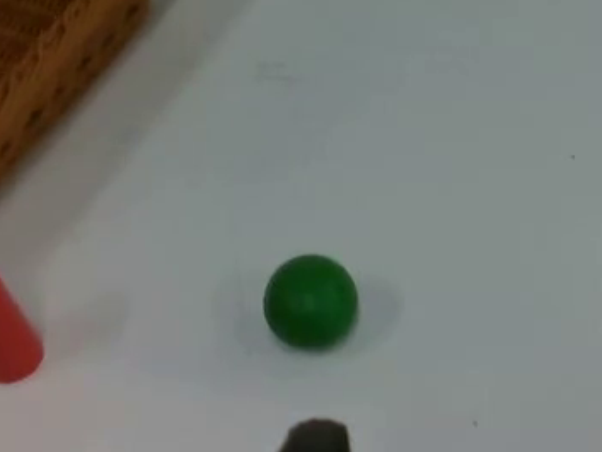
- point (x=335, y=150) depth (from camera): 23in.
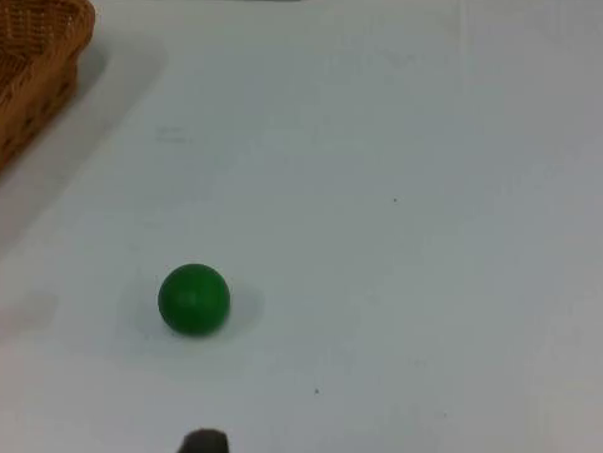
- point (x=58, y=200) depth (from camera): 22in.
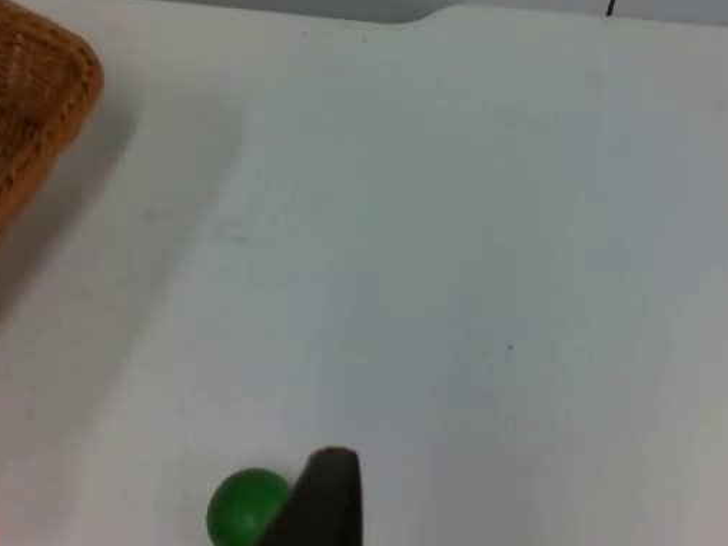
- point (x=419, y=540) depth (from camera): 18in.
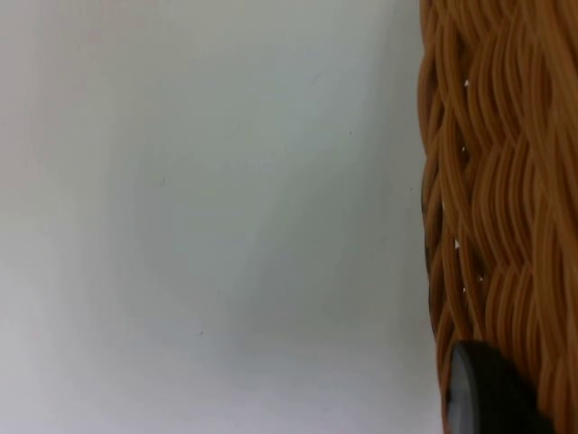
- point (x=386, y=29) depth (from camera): 14in.
